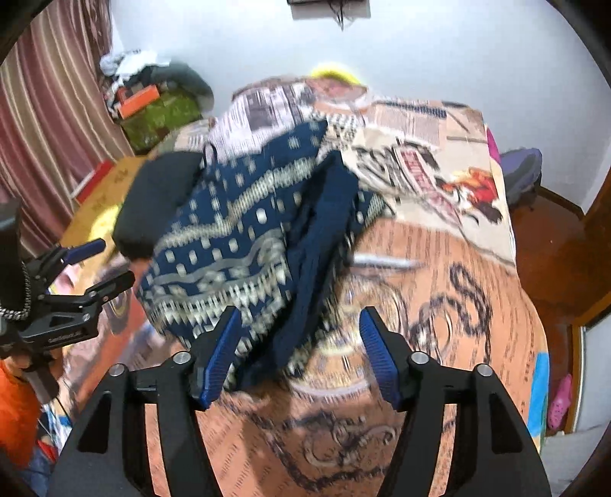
depth reading for the surface at (425, 374): 6.3 cm.
camera-to-surface at (122, 165) distance: 74.1 cm.
sensor-to-surface at (206, 209) distance: 21.2 cm.
distance camera to the surface at (382, 171): 36.0 cm.
the surface at (246, 360) range from camera: 15.9 cm.
depth to the surface at (442, 311): 18.0 cm.
d(the surface at (122, 165), the surface at (246, 360)): 101.5 cm.
the surface at (316, 223) distance from lens: 21.5 cm.
